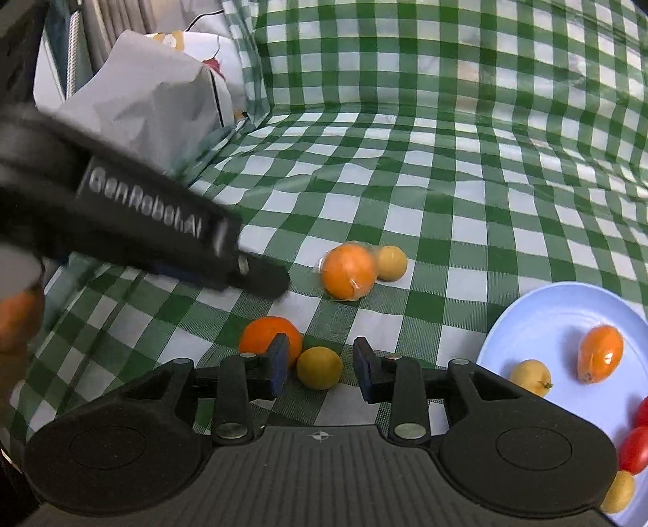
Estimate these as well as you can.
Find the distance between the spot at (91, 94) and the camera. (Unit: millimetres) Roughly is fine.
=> ~247 mm
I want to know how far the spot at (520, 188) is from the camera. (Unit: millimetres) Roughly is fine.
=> ~278 mm
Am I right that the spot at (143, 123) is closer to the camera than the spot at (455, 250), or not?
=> nope
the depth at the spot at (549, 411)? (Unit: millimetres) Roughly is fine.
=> ~52 mm
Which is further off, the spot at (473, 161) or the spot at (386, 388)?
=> the spot at (473, 161)
